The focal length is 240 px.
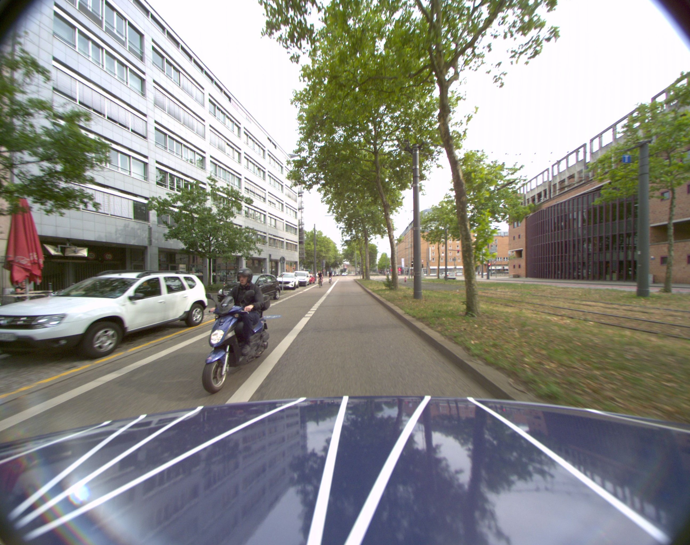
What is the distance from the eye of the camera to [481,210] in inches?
1141

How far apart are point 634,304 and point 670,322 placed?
4.53 m

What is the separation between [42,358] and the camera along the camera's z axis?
4059 millimetres

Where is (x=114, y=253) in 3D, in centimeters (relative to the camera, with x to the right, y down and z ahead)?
(-1906, -177, 1995)

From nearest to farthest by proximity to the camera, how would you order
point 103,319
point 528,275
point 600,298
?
point 103,319
point 600,298
point 528,275

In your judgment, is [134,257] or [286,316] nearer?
[286,316]

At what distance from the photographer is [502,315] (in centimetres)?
779

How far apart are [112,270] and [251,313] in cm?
2362

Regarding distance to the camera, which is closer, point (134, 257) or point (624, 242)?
point (134, 257)

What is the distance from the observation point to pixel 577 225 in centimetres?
3360

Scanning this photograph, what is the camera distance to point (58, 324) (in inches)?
161

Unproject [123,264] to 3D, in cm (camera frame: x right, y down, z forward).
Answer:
(-1833, -92, 1990)

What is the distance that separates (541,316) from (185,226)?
2180cm

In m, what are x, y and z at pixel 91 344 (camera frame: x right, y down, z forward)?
(-4.70, 1.28, 4.47)

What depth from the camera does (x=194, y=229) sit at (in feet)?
56.7

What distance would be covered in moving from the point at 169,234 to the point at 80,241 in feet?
15.3

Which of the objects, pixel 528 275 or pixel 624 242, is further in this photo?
pixel 528 275

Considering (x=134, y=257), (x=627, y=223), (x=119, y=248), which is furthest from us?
(x=627, y=223)

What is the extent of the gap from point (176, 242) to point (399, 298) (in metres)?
20.5

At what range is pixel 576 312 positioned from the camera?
8.93 meters

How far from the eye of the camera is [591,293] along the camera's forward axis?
45.3 feet

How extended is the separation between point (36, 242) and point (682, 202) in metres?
47.1

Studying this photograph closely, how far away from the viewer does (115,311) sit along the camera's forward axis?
4949 millimetres
